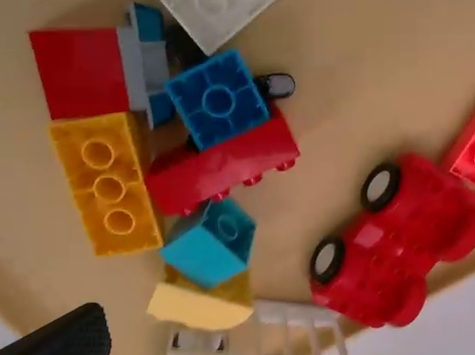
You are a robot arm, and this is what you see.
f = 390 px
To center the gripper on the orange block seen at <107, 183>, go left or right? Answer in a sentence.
For the orange block seen at <107, 183>, it's left.
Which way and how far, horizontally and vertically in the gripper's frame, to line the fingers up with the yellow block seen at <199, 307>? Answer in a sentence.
Go 4.8 centimetres left and 6.8 centimetres down.
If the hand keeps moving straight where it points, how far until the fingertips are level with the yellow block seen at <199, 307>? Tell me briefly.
Estimated 7.5 centimetres.
